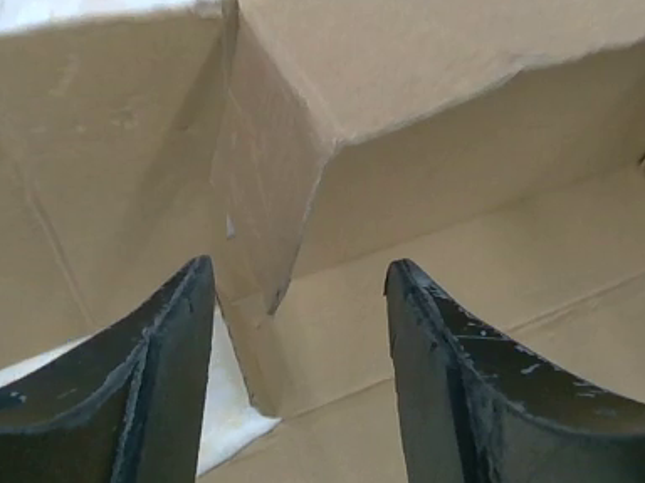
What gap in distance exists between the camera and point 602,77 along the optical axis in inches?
10.95

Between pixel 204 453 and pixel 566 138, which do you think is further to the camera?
pixel 566 138

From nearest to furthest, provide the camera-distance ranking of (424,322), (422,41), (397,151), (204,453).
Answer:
1. (424,322)
2. (422,41)
3. (397,151)
4. (204,453)

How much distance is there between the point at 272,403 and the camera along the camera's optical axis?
299mm

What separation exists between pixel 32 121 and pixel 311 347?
0.176 meters

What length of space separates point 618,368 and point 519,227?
8.5cm

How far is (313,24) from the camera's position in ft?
0.537

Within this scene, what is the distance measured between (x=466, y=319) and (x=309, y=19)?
0.302 feet

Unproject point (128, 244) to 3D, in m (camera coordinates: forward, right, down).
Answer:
(0.246, -0.073, 0.001)

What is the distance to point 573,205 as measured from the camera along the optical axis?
366 millimetres

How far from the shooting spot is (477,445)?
3.04 inches

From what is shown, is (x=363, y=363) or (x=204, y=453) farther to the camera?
(x=363, y=363)

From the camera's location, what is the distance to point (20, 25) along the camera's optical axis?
13.65 inches

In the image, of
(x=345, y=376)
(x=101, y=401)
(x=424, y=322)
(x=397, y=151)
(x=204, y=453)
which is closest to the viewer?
(x=101, y=401)

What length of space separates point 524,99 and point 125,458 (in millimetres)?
234

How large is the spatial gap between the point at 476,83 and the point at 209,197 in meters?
0.118

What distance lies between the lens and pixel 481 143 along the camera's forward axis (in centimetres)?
28.5

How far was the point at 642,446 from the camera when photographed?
0.045 m

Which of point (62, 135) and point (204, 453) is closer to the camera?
point (62, 135)

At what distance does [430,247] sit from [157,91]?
0.193 meters

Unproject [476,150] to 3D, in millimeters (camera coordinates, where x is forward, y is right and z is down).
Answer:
(289, 68, -41)

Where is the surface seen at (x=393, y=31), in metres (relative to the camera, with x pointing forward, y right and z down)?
(0.165, 0.018, -0.054)

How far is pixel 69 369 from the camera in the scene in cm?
8.8
